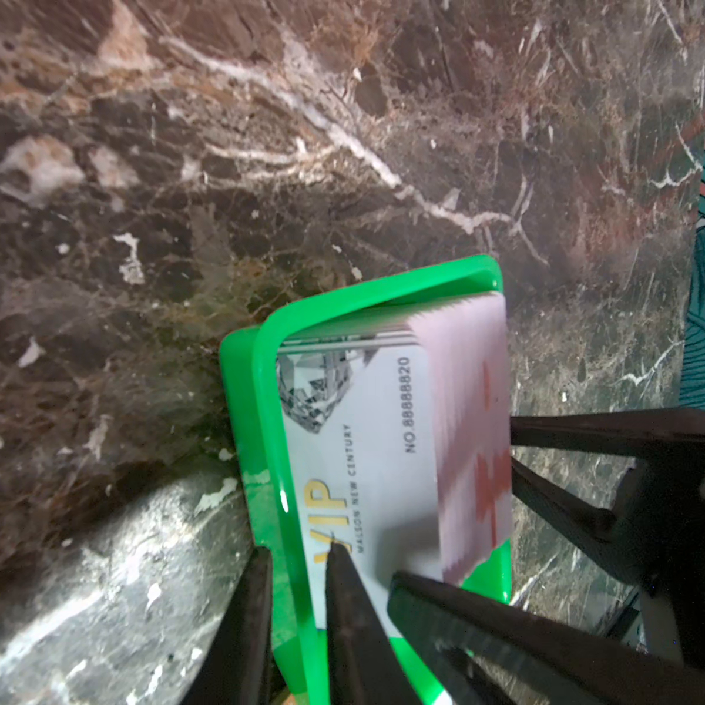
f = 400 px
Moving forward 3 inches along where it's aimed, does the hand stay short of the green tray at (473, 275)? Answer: No
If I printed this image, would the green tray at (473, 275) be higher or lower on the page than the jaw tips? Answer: Higher
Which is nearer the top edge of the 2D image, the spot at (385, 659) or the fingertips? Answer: The fingertips
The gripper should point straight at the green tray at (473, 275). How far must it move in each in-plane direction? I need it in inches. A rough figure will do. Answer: right 2 / up 2
